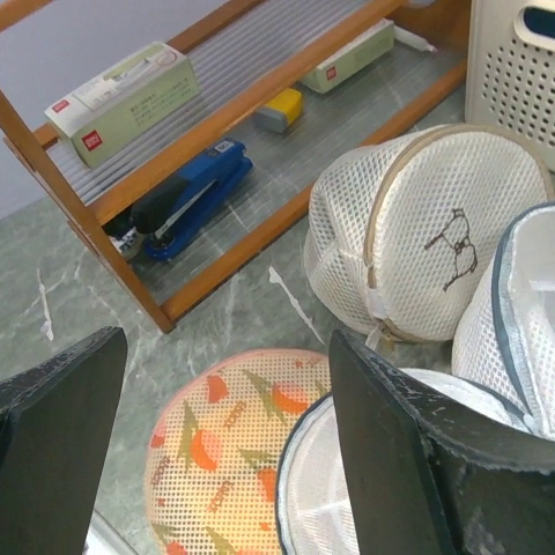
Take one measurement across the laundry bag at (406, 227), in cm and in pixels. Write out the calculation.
Physical span ≈ 17.5 cm
Edge pixels: (340, 319), (480, 126)
Span in pixels = √((480 − 340)² + (319 − 126)²) = 238 px
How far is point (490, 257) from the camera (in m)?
0.368
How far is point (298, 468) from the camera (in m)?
0.317
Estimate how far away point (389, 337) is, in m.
0.361
